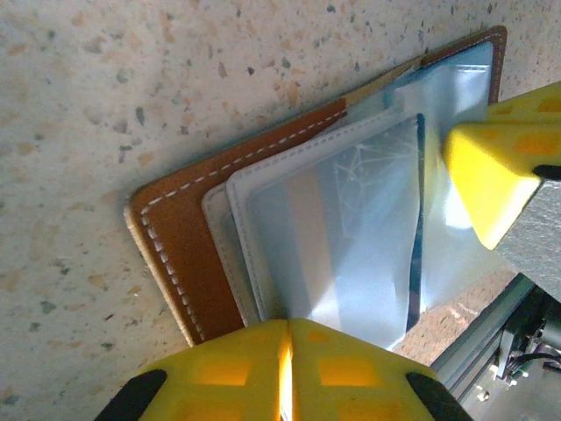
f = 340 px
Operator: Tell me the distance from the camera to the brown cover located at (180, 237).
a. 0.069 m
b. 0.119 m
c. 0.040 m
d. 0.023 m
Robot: a
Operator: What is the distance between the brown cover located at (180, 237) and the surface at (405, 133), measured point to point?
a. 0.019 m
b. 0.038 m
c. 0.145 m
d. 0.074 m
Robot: d
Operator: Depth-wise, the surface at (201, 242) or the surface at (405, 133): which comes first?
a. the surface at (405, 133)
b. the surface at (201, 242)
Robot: b
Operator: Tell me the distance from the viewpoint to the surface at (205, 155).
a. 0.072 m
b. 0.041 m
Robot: a
